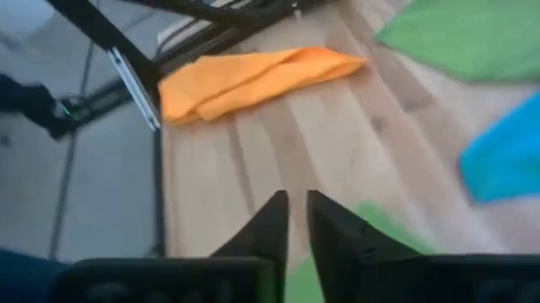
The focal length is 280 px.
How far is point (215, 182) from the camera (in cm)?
40.6
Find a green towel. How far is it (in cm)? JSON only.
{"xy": [471, 37], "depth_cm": 35.1}
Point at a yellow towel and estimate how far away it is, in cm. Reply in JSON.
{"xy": [224, 83], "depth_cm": 45.5}
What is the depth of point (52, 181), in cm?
196.6
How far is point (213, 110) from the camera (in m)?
0.441
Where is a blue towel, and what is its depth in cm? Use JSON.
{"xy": [499, 162], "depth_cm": 27.5}
